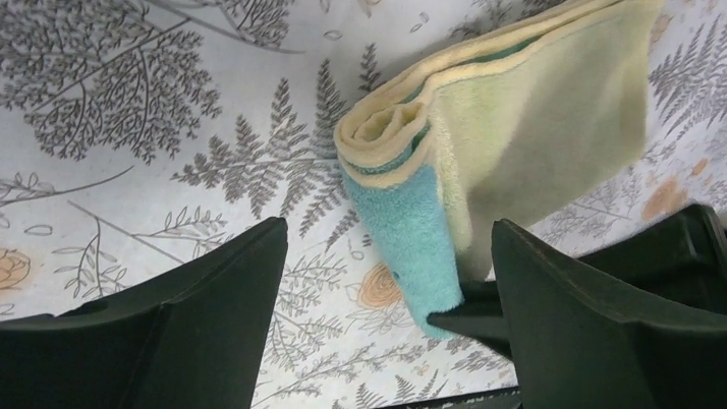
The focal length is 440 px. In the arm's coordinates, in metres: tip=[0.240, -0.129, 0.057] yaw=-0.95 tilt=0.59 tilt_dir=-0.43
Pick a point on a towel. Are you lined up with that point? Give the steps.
Towel: pixel (503, 125)
Going straight down, the gripper lands at: (359, 193)
Offset right in the image ≈ 0.086 m
Offset up in the image ≈ -0.001 m
Image right, in the arm's axes = (cos(yaw), sin(yaw)) = (cos(-0.95), sin(-0.95)) = (0.582, -0.813)
Image up, in the arm's axes = (-sin(yaw), cos(yaw)) = (0.813, 0.582)
Move = offset right × image right + offset up × image up = 0.086 × (0.582, -0.813) + (-0.001) × (0.813, 0.582) = (0.049, -0.070) m
Goal = tip + move = (0.240, -0.129) + (0.049, -0.070) = (0.289, -0.199) m
Length of the move = √(0.049² + (-0.070)²) = 0.085 m
Lined up (within 0.02 m)? 0.085 ≥ 0.02, so no
